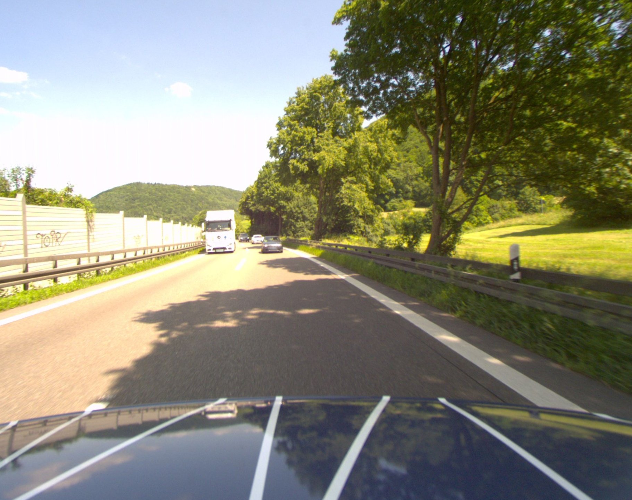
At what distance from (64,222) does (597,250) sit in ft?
88.4

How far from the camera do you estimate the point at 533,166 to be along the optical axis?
13.0 metres

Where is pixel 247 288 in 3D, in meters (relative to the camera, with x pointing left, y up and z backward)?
(2.20, -1.19, -9.74)

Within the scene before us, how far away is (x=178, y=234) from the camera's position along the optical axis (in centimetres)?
3154

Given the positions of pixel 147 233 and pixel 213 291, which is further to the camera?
pixel 147 233

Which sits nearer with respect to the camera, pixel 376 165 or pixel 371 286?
pixel 371 286

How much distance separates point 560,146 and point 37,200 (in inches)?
812

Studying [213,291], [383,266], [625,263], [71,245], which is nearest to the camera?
[213,291]

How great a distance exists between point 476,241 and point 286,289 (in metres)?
32.1

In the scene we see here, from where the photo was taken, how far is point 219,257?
23992 mm

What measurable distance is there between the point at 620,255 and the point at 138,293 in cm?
2141

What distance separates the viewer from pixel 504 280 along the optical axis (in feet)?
19.0

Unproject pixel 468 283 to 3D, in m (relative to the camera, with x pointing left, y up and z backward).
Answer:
(-2.61, -0.57, -5.95)

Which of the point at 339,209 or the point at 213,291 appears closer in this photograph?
the point at 213,291

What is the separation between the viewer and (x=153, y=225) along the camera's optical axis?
23.2m

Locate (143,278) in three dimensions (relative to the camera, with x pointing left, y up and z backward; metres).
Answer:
(7.60, -1.24, -13.09)

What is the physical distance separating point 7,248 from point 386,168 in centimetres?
2984

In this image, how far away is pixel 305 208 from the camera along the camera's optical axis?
57.4 meters

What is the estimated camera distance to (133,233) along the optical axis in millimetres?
19282

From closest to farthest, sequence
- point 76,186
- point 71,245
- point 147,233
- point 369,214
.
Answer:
point 71,245
point 76,186
point 147,233
point 369,214

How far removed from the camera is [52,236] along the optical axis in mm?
11425

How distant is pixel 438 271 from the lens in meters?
7.79

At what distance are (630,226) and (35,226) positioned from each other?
39229 millimetres
